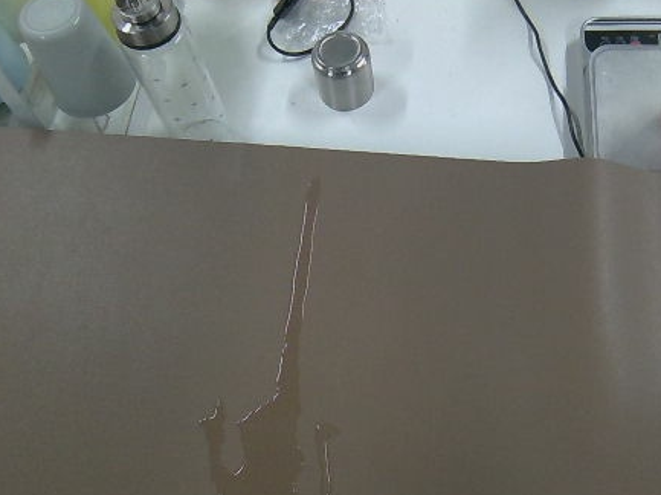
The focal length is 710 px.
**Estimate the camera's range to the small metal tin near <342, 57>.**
67.2 cm

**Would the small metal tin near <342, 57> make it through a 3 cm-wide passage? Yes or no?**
no

